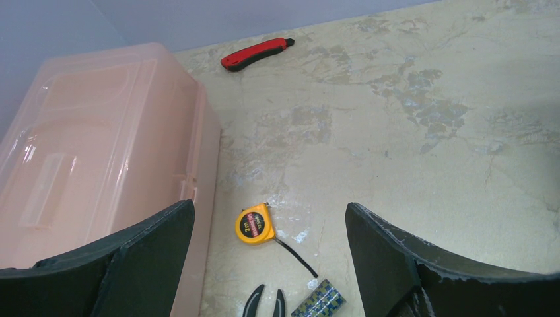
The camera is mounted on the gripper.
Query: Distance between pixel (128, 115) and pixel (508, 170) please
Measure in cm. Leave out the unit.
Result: 52.4
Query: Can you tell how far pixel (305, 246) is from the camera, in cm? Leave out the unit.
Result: 42.8
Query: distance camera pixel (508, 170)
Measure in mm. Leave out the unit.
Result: 419
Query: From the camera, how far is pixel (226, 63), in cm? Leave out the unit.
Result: 59.6
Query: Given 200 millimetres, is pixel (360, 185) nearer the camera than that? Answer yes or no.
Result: No.
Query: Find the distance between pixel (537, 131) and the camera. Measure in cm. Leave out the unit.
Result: 43.5
